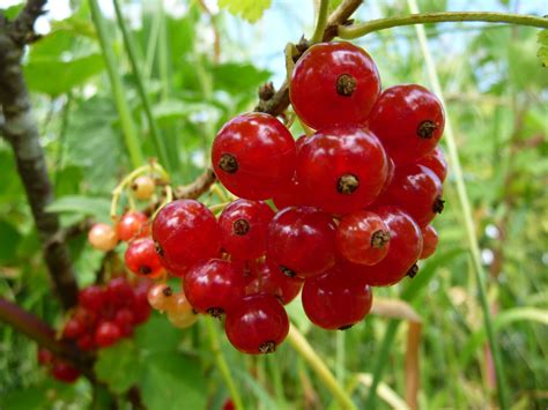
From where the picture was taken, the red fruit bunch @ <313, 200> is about 8 cm away.
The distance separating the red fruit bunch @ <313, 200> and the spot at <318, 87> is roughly 1 cm.
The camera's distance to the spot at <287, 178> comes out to 8 cm.
